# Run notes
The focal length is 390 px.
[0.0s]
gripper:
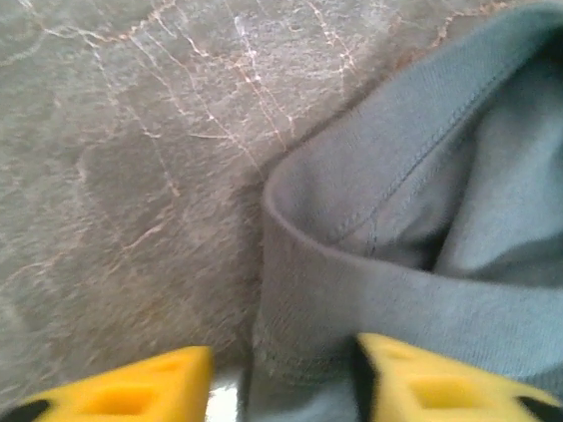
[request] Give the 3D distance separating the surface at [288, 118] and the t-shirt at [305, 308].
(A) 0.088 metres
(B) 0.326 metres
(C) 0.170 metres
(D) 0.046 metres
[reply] D
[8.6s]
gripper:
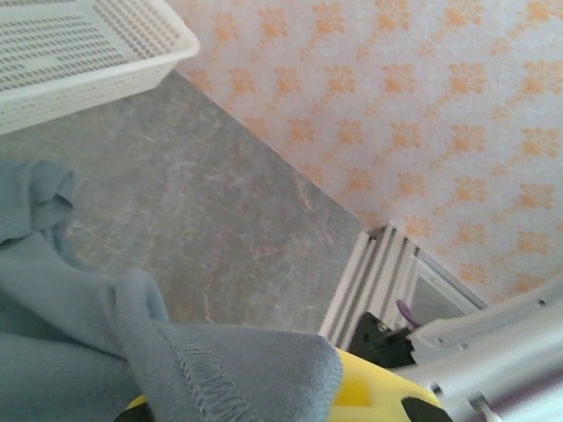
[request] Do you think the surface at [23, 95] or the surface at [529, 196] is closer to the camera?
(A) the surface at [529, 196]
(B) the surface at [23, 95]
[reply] B
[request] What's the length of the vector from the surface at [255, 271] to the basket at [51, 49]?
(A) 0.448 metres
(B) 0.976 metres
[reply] A
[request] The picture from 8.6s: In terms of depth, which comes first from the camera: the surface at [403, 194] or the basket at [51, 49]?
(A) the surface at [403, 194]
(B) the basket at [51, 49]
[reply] B
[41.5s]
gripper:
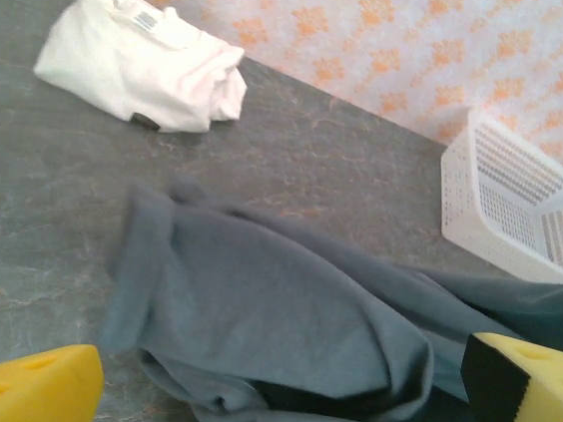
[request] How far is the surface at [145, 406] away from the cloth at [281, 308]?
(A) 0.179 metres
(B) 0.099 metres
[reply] A
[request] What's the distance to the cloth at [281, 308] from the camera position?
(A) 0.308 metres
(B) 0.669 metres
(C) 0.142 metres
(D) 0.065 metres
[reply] A
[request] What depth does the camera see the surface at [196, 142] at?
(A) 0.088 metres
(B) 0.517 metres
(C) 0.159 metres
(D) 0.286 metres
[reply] B
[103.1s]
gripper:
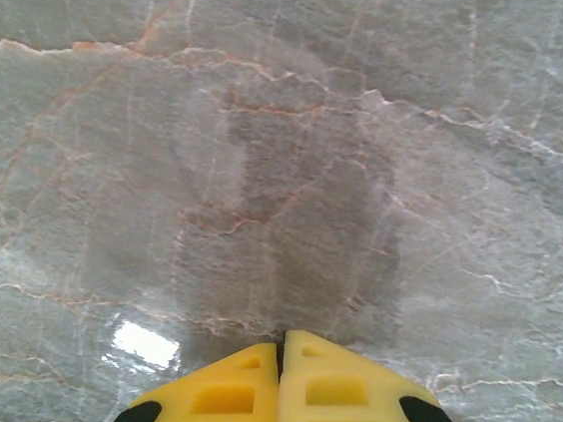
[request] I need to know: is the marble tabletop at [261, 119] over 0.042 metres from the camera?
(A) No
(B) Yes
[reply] B
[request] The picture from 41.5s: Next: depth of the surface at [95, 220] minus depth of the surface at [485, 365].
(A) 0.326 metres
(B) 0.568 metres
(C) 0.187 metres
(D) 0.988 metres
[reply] A
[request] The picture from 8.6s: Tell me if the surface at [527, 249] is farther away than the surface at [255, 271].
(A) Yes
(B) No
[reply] A
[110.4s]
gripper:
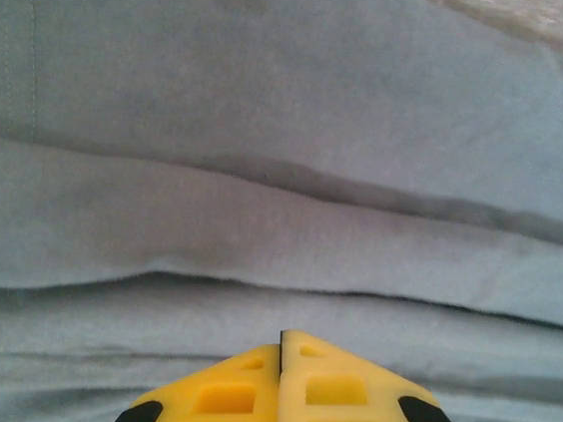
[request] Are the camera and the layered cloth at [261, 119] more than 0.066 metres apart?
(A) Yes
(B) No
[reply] A
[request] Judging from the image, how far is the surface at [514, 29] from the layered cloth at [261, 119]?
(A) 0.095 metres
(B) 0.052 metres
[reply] A
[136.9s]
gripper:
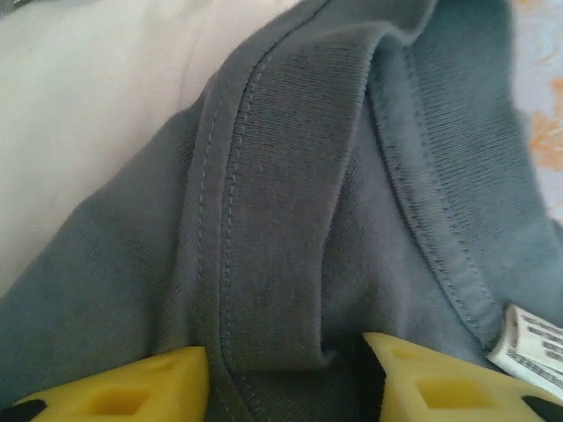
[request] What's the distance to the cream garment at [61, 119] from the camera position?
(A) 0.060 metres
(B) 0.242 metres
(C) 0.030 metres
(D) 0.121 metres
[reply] D
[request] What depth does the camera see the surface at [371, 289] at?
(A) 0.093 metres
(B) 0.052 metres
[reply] A
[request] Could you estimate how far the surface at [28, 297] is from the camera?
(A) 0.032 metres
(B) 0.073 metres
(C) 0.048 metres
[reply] B
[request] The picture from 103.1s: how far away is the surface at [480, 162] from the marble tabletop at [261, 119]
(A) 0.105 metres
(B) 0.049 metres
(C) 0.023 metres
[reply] B
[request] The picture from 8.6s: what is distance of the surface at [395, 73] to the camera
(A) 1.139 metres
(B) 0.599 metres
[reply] B
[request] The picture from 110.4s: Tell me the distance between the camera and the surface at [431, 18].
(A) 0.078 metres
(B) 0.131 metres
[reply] B
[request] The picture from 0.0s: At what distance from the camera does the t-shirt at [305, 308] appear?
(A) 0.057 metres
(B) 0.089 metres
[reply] B
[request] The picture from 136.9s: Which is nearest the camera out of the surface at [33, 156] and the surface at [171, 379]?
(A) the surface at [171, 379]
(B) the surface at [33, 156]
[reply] A
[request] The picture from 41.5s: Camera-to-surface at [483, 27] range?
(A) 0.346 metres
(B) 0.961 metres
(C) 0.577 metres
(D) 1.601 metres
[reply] C
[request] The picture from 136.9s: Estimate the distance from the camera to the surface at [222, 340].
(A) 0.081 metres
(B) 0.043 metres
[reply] A
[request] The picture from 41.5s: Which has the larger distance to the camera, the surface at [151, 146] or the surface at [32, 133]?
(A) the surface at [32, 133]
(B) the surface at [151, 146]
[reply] B
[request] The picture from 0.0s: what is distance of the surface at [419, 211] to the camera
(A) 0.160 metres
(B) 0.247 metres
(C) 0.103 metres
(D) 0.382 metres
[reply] C
